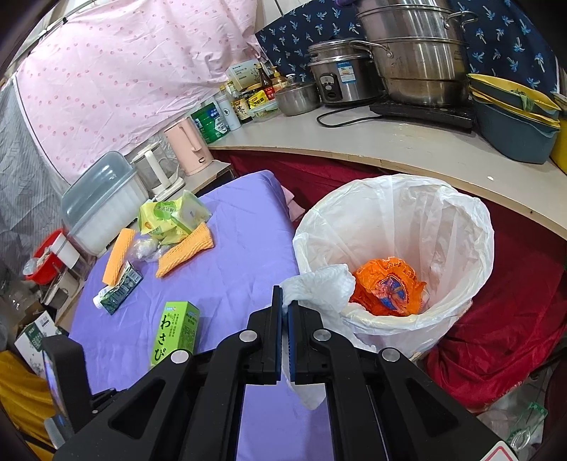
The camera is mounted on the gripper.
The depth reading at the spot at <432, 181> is 0.27 m.
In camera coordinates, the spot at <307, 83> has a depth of 0.69 m.
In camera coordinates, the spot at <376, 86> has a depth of 0.58 m.
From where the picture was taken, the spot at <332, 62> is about 0.53 m away.
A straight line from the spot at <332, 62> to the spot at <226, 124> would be 0.61 m long.
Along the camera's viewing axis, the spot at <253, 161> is 0.83 m out.
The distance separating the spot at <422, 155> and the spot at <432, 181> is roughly 0.08 m.
